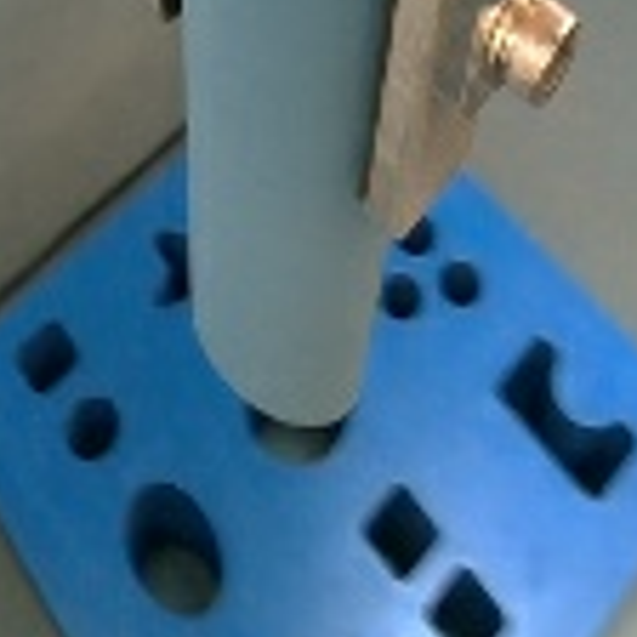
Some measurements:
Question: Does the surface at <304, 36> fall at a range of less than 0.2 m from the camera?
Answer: yes

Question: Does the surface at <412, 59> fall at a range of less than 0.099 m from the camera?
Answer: no

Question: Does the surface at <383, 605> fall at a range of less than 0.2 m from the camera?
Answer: no

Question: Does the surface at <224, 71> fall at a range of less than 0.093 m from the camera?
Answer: no

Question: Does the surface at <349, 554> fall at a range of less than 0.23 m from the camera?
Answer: no

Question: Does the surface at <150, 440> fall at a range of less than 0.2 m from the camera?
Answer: no

